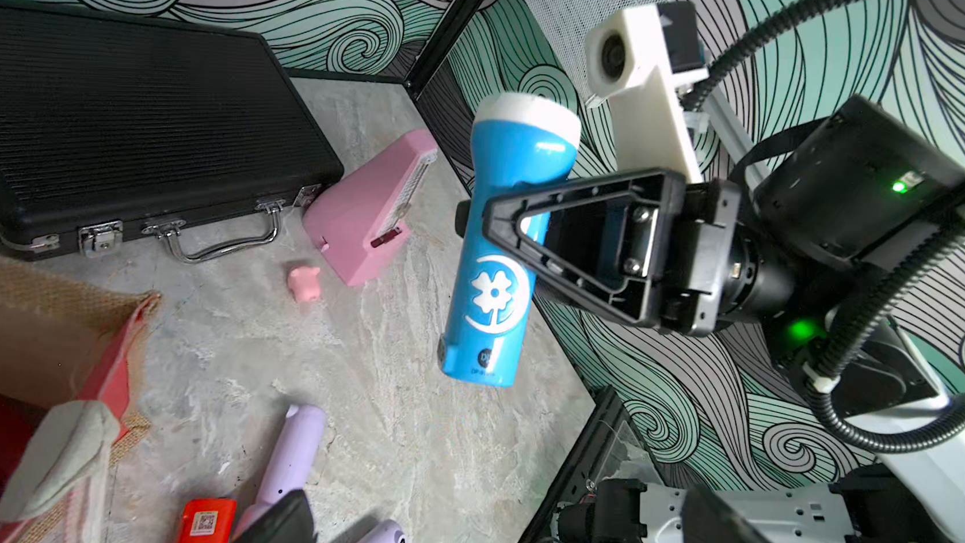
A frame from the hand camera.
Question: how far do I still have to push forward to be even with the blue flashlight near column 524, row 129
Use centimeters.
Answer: 10.7 centimeters.

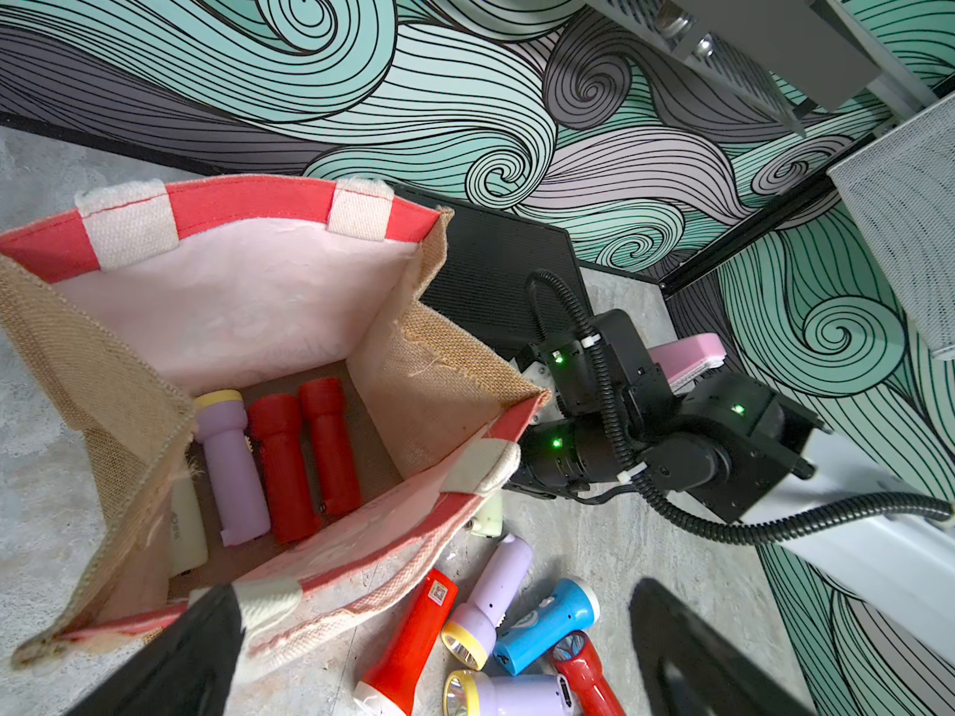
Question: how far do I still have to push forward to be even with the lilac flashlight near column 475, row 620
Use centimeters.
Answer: 18.0 centimeters.

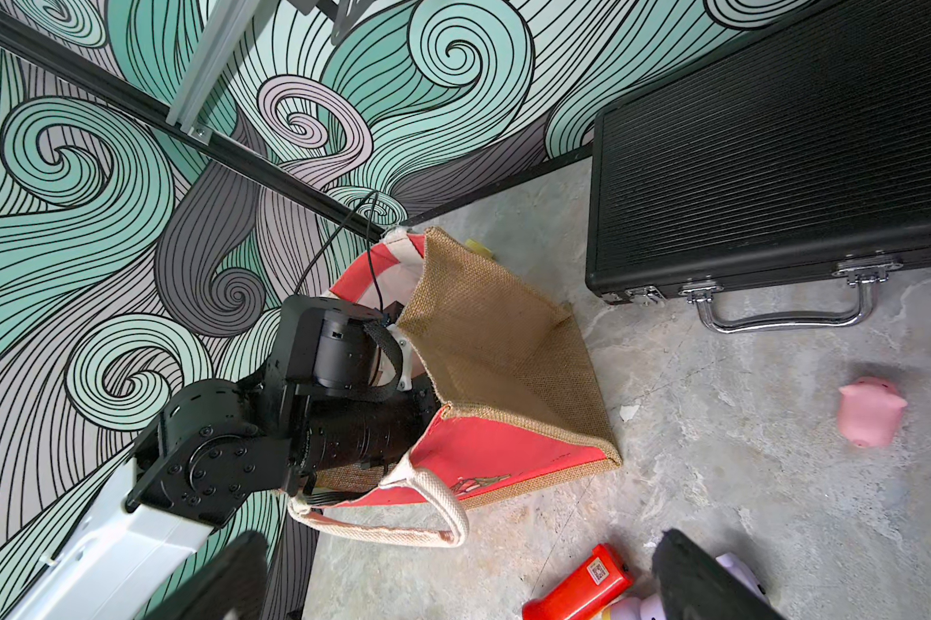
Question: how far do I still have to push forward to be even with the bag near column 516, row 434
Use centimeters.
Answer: 18.6 centimeters.

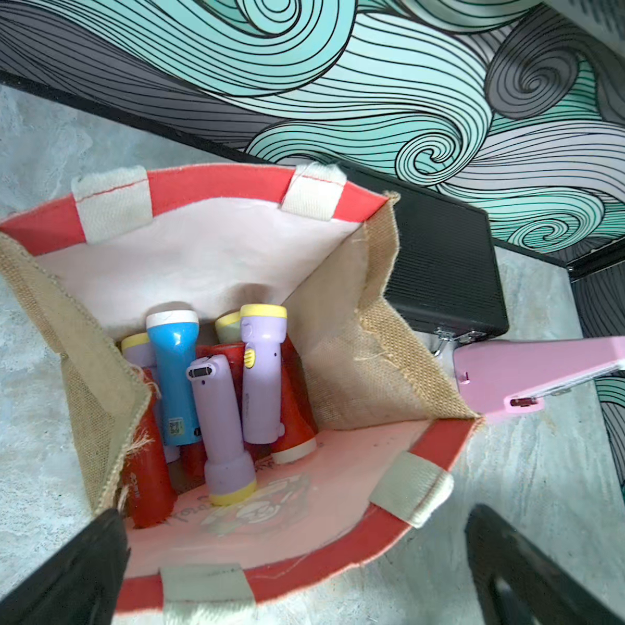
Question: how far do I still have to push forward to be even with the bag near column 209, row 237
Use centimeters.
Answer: 20.7 centimeters.

